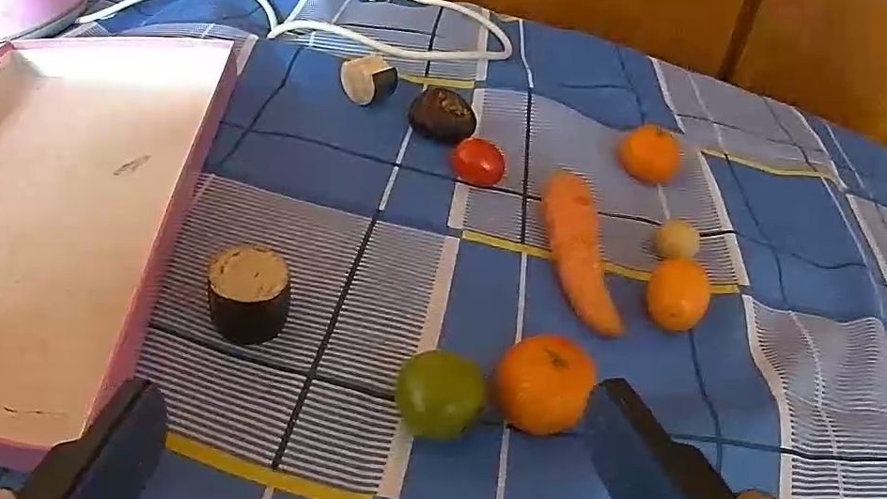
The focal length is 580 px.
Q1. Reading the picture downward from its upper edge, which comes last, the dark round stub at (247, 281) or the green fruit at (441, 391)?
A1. the green fruit

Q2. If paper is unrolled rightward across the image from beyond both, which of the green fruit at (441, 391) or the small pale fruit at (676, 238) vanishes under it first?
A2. the green fruit

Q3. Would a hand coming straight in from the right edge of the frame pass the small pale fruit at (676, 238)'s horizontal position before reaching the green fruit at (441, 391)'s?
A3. yes

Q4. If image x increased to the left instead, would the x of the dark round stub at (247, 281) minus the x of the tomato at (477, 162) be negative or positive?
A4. positive

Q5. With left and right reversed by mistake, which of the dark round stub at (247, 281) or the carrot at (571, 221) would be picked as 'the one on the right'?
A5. the dark round stub

